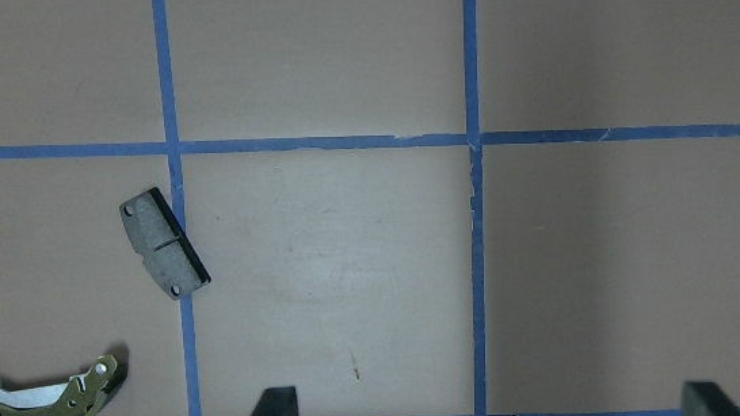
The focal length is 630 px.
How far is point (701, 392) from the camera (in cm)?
13.7
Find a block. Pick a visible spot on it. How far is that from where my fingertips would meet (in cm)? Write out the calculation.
Where the fingertips would meet: pixel (486, 397), depth ≈ 16.0 cm
Block: pixel (164, 263), depth ≈ 50.6 cm
Forward = object depth − fingertip depth = 50.6 − 16.0 = 34.6 cm
Right of the fingertips ≈ -23.2 cm
Down from the fingertips ≈ 1.6 cm
Straight-line distance = √(forward² + right² + down²) = √(34.6² + (-23.2)² + 1.6²) = 41.7 cm
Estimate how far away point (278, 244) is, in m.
0.512
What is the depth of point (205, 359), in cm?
52.6
